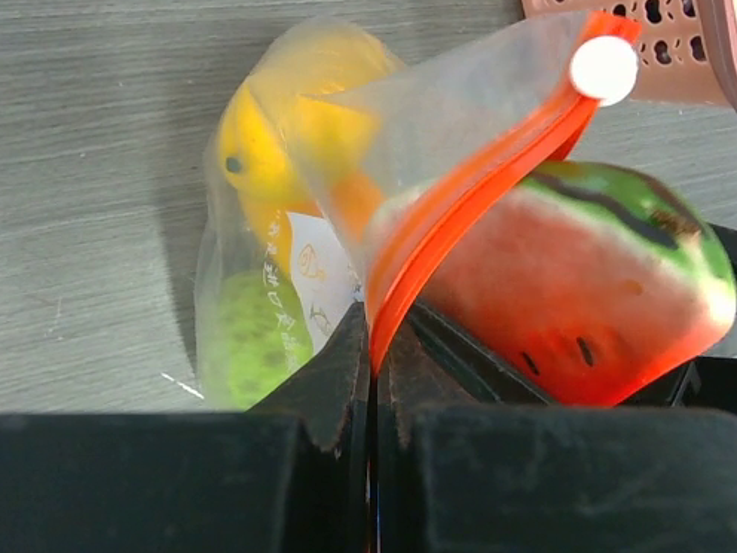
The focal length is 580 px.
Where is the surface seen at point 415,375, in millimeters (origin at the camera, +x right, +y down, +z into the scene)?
(8, 17, 99)

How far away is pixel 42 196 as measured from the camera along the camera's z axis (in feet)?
1.003

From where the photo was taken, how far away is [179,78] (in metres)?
0.318

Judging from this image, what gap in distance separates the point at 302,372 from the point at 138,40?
27.3cm

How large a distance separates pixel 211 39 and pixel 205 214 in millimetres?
98

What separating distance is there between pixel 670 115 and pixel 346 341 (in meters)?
0.455

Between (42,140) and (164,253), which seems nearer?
(42,140)

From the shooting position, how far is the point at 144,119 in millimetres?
316

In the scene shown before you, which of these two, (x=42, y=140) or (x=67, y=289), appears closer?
(x=42, y=140)

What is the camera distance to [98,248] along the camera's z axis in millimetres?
322

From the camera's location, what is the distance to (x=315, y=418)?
0.264ft

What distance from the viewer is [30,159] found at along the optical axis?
299 millimetres

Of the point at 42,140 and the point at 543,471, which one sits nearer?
the point at 543,471

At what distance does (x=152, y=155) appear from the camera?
322 millimetres

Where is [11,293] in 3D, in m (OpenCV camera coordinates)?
(-0.190, 0.009, 0.311)

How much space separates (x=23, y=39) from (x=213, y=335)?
180 mm

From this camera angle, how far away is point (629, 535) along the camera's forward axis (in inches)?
1.21
